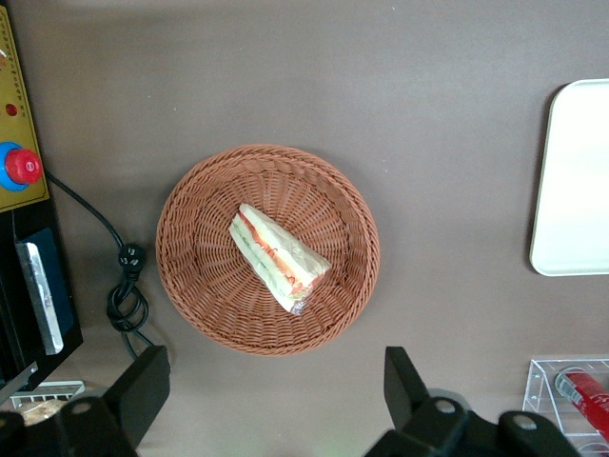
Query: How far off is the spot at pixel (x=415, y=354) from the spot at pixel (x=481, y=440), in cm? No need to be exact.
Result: 53 cm
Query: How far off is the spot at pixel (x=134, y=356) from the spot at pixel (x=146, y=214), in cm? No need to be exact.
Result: 24 cm
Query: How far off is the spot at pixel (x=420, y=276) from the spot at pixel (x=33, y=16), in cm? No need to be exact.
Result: 61 cm
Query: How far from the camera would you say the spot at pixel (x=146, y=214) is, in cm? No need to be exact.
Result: 53 cm
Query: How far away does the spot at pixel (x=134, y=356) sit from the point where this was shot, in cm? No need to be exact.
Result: 59 cm
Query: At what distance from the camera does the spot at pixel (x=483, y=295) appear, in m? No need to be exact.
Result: 0.56 m
